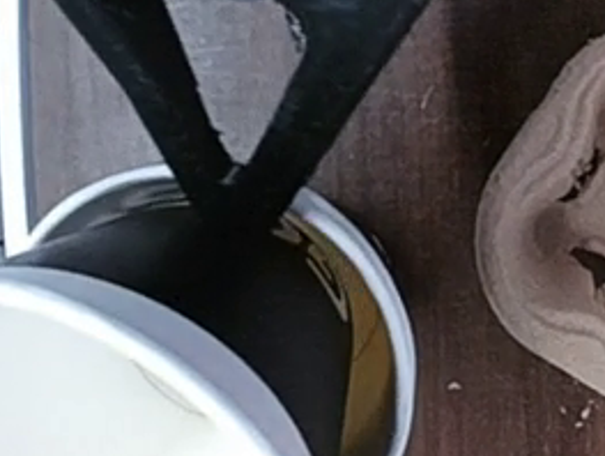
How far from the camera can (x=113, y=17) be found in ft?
0.367

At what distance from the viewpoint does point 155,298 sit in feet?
0.321

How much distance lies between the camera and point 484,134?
0.261m

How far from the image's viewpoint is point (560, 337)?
221 mm

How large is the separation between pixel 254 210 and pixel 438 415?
0.166m

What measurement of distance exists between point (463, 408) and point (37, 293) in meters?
0.218

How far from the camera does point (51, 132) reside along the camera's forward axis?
11.11 inches

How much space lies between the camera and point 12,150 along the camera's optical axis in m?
0.285

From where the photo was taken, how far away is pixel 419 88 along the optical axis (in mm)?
262

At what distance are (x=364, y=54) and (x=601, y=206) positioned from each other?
0.612 ft

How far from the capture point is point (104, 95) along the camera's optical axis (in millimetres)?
277

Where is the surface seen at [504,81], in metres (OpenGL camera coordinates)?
(0.069, 0.049, -0.258)

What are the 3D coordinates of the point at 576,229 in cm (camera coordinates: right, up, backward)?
(9.4, -0.2, -25.8)

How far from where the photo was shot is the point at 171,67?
12.4 centimetres

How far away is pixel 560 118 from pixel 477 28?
0.188 feet

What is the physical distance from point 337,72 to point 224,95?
0.175 m

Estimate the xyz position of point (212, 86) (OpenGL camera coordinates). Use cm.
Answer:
(-3.2, 5.0, -27.1)
